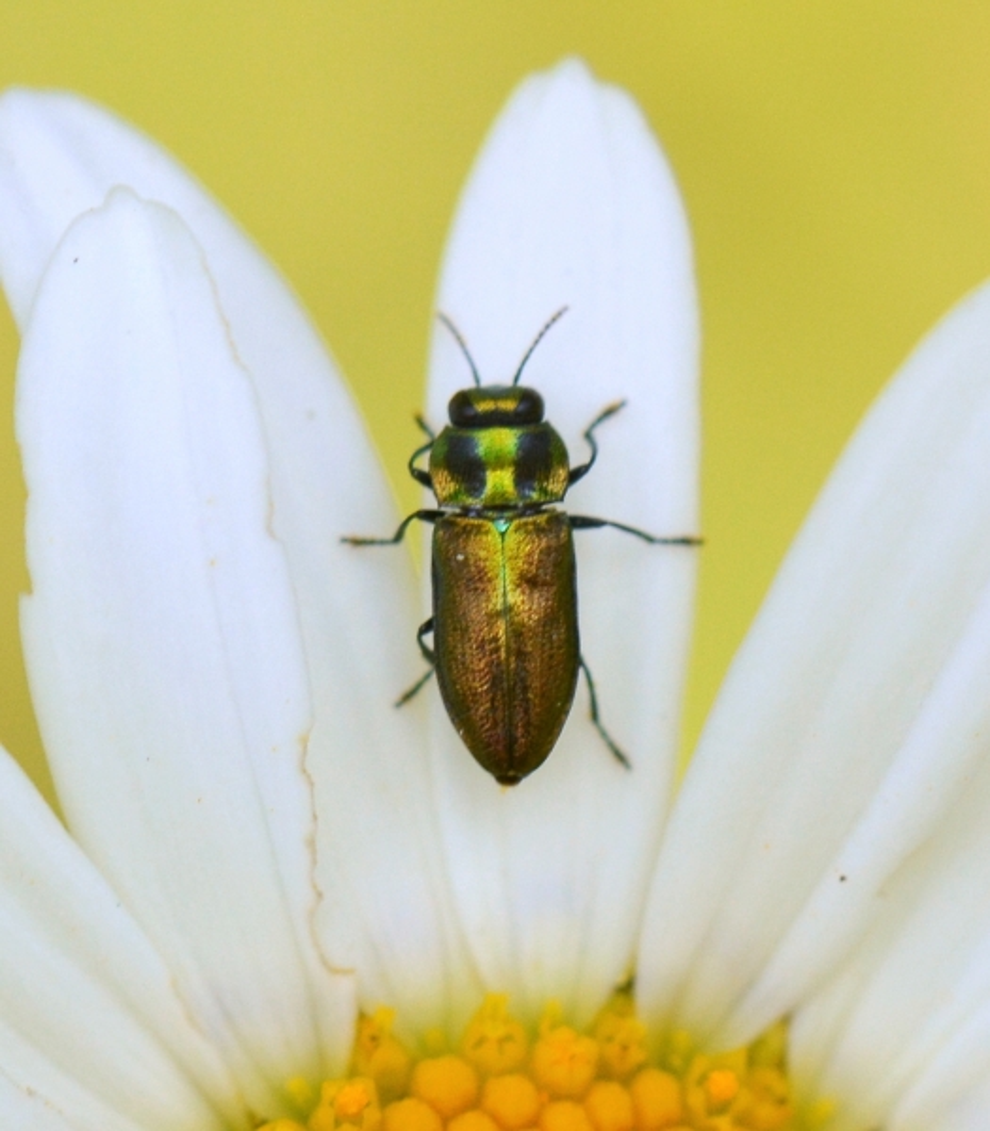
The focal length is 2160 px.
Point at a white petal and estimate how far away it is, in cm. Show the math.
Location: (634, 596)
Edges: (574, 1011), (581, 68)
Span in pixels = sqrt((581 - 574)^2 + (1011 - 68)^2) = 943 px
Actual span: about 1.5 cm
Depth = focal length * actual span / span in pixels = 2160 * 1.5 / 943 = 3.4 cm
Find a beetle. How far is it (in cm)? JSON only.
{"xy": [504, 572], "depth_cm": 3.4}
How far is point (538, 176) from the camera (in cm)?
3.3
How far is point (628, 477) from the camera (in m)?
0.034
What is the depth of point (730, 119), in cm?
4.5
